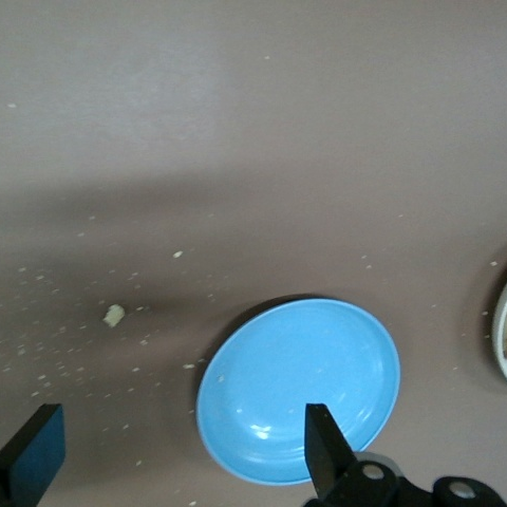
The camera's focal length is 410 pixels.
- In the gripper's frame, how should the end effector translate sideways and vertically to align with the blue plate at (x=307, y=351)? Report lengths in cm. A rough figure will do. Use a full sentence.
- Aligning the claw with the blue plate at (x=307, y=351) in the end effector's frame takes 10 centimeters right and 5 centimeters down.
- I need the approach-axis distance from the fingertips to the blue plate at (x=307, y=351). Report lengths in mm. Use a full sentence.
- The approach depth from the fingertips to the blue plate at (x=307, y=351) is about 221 millimeters.
